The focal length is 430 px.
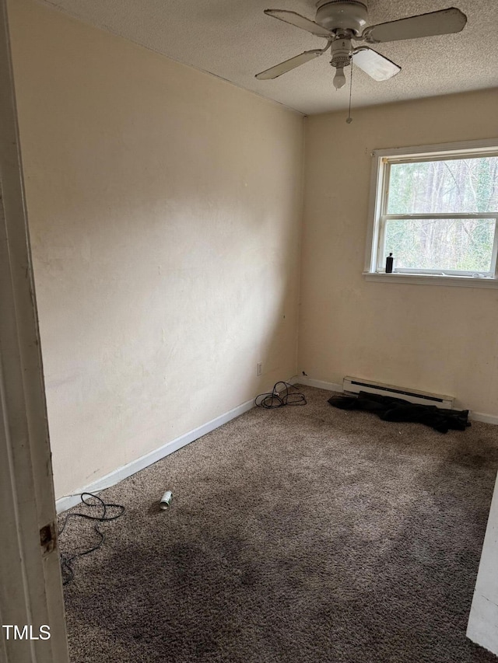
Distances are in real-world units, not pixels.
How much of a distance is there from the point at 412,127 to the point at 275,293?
1724mm

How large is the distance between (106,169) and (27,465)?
2.06 meters

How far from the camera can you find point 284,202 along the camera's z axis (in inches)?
149

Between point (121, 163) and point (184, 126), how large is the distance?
0.58 m

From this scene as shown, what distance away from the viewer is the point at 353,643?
155cm

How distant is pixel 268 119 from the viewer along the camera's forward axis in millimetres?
3436

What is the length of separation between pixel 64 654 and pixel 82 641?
1131mm

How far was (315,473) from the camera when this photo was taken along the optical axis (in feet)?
8.82

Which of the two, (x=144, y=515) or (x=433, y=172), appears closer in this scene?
(x=144, y=515)

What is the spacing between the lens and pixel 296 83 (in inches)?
117

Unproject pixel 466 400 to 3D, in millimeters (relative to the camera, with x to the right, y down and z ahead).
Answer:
(1784, 568, 3492)

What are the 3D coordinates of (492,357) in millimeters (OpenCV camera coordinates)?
(1905, 201, 3324)

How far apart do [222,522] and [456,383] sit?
7.64 ft

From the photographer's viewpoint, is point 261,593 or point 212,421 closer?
point 261,593

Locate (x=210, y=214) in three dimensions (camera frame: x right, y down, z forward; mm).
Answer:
(-272, -829, 3002)

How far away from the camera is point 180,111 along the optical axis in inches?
105

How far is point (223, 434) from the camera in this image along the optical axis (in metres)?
3.23

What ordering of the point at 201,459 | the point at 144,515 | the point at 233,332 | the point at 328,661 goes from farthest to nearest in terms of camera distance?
1. the point at 233,332
2. the point at 201,459
3. the point at 144,515
4. the point at 328,661

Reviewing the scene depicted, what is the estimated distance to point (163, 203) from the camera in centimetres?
263

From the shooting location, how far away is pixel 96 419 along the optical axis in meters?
2.43

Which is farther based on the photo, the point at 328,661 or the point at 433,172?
the point at 433,172

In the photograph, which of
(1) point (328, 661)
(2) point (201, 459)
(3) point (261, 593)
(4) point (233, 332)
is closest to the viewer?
(1) point (328, 661)

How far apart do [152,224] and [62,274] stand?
0.67 metres
